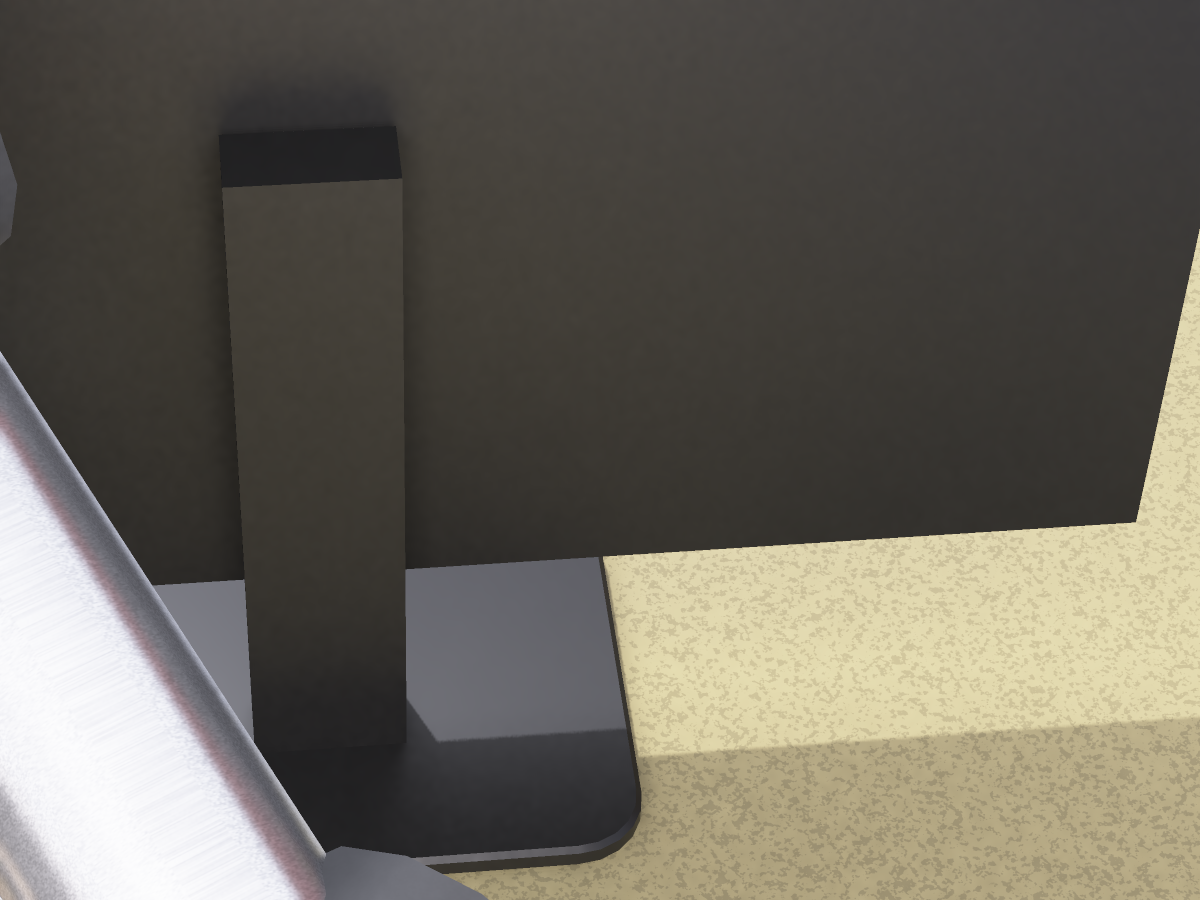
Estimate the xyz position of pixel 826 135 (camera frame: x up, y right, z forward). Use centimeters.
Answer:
(10.0, 7.2, 107.2)

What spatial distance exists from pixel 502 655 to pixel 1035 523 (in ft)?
0.67

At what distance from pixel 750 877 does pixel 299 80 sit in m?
0.34

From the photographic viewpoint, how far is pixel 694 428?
116.1 cm

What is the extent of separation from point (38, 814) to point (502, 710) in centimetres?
48.0

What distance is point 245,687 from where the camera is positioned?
1237mm

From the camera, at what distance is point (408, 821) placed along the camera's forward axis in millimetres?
1196

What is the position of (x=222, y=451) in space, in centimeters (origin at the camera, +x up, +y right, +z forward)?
(-0.1, -12.8, 114.1)

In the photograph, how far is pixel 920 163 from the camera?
108.6 centimetres

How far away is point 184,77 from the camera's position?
102.5cm

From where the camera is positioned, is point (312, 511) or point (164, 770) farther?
point (312, 511)

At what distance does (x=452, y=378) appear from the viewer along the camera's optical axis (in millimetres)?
1129

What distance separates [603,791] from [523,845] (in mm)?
38

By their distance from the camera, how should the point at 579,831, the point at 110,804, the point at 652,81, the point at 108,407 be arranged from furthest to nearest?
the point at 579,831 > the point at 108,407 > the point at 652,81 > the point at 110,804

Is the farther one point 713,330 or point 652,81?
point 713,330

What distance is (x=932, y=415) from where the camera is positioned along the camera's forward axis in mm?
1170

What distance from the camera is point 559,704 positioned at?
1.24 meters
